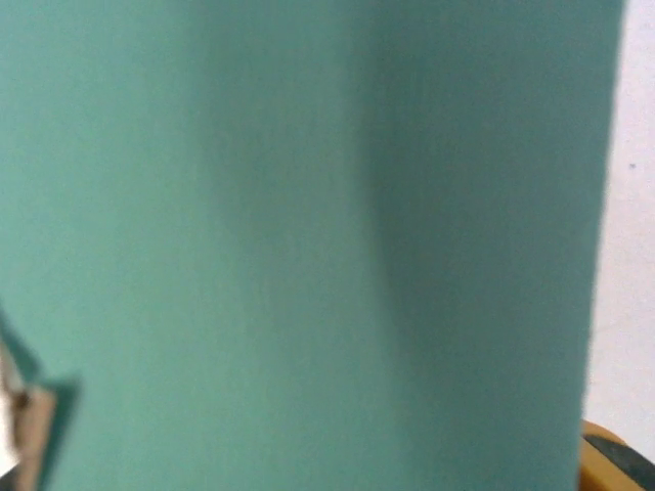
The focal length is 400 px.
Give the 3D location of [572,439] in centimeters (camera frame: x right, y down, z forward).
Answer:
(4.0, 3.2, 6.5)

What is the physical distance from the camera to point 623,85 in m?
0.12

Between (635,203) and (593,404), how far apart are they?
71 mm

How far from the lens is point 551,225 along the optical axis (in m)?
0.13

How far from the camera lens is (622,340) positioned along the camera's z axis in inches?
5.30

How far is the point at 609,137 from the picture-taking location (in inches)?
4.86

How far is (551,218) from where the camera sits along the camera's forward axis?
5.05 inches

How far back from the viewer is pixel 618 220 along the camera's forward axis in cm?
12.8

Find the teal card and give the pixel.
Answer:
(307, 246)

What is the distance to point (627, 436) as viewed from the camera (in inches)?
5.57

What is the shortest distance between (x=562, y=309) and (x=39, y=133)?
0.17 m

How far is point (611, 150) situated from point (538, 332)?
0.206 feet

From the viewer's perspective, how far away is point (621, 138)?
123 mm

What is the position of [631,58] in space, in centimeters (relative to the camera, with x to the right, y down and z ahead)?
(9.1, -5.6, 11.9)

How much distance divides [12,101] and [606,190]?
0.18 meters
